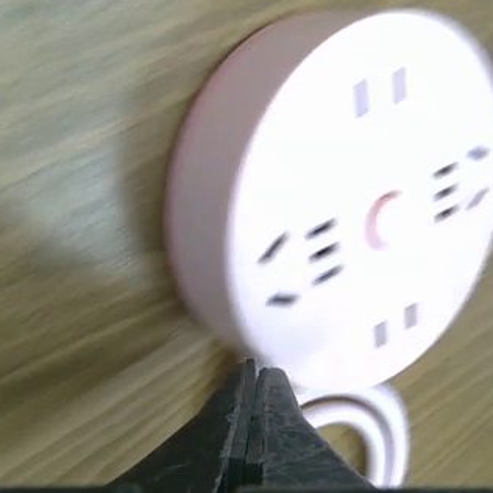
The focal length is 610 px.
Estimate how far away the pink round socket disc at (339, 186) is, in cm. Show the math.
Physical size ~ 9.4 cm
Edge pixels: (234, 344), (450, 21)
Size in the image = sqrt((450 - 234)**2 + (344 - 21)**2) = 389 px
Depth = focal length * physical size / size in the image = 610 * 9.4 / 389 = 14.7 cm
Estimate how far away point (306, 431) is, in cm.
10.0
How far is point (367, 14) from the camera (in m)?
0.14
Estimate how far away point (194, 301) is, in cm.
15.8
